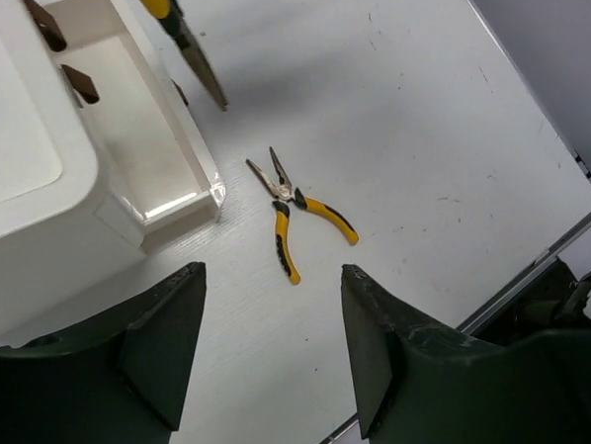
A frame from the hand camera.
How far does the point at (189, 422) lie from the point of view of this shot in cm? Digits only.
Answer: 39.6
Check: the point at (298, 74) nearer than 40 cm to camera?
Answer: No.
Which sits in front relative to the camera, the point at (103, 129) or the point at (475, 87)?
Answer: point at (103, 129)
